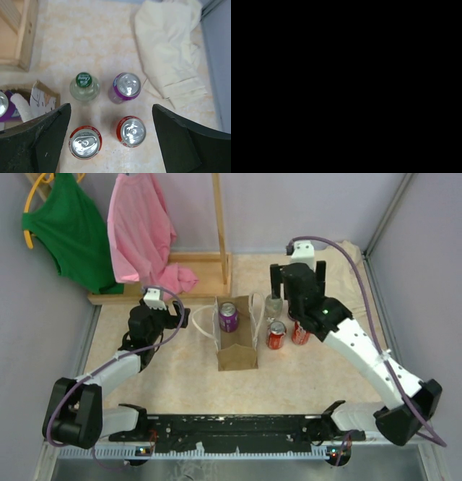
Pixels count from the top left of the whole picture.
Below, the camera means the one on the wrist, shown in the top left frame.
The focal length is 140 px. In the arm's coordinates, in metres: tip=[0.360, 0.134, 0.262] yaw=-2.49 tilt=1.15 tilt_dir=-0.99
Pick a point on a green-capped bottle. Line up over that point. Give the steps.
Green-capped bottle: pixel (84, 86)
Where the gripper would land: (98, 118)
Error right in the image ≈ -0.035 m
Error up in the image ≈ 0.043 m
Image right, in the arm's axes = (cos(yaw), sin(yaw)) = (cos(-2.49), sin(-2.49)) = (-0.795, -0.606)
Image up, in the arm's axes = (-sin(yaw), cos(yaw)) = (0.606, -0.795)
Move = error right × image right + error up × image up = -0.035 × (-0.795, -0.606) + 0.043 × (0.606, -0.795) = (0.054, -0.013) m
Goal = tip + move = (0.360, 0.134) + (0.054, -0.013) = (0.414, 0.121) m
Distance to move = √(0.054² + (-0.013)²) = 0.056 m
Lined up before the move (within 0.02 m)? 0.056 ≥ 0.02, so no
